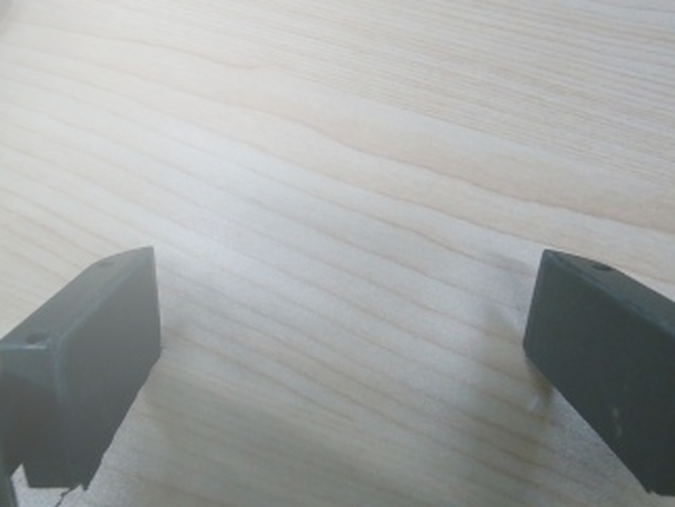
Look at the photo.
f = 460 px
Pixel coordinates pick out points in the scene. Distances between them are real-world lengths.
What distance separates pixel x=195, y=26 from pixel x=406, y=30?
about 6.9 centimeters
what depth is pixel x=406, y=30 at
about 15.2 centimeters
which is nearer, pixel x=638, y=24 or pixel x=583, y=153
pixel x=583, y=153
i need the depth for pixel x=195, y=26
about 14.7 centimeters
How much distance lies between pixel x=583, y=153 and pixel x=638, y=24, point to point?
about 6.4 centimeters
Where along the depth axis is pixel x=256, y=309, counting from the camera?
about 10.3 centimeters
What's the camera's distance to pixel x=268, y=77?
about 13.8 centimeters
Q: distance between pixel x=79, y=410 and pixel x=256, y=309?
about 4.7 centimeters
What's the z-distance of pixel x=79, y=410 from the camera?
about 6.0 centimeters
